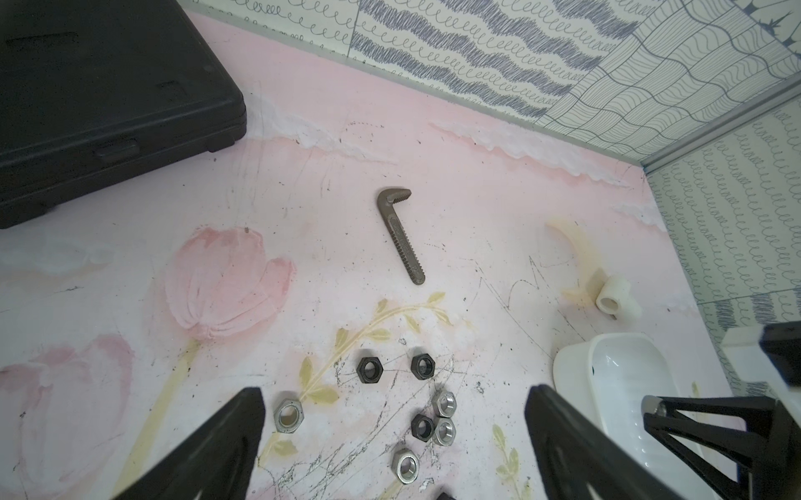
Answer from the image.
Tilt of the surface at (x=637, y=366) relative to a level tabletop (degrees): 47
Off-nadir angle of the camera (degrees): 31
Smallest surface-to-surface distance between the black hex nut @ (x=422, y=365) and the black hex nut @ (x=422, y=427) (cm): 3.4
